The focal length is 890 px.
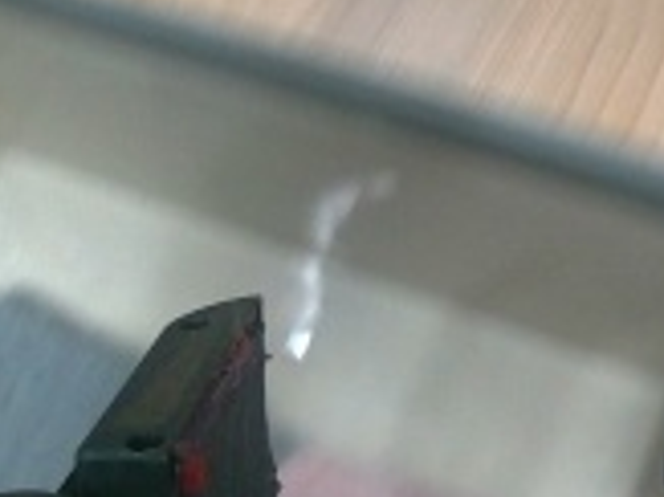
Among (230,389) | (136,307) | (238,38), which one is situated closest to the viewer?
(230,389)

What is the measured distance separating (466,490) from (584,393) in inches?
1.47

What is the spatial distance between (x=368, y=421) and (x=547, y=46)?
119 millimetres

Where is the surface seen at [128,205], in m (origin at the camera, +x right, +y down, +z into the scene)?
(-0.057, -0.011, 0.258)

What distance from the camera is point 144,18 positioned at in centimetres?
17.6

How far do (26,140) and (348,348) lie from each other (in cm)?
10.9

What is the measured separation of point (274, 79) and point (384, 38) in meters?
0.10

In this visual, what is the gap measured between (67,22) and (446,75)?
11.1 centimetres

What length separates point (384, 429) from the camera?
21.7cm

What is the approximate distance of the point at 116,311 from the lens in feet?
0.81

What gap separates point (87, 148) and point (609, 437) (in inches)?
6.05

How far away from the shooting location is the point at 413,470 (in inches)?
8.31

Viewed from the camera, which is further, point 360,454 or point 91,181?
point 91,181

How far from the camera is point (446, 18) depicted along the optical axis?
0.869 ft

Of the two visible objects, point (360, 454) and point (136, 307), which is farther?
point (136, 307)

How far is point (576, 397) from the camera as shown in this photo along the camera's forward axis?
0.21m

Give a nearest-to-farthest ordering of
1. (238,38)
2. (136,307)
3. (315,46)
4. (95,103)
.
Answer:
(238,38) < (95,103) < (136,307) < (315,46)

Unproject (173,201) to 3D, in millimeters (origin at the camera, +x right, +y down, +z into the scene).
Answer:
(-43, -12, 249)

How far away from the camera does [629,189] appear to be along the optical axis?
148mm

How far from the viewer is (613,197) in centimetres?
15.2

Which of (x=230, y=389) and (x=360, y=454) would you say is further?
(x=360, y=454)

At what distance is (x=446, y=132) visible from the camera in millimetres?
158

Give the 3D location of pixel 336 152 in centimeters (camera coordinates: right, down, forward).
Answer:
(0.1, -1.9, 18.2)
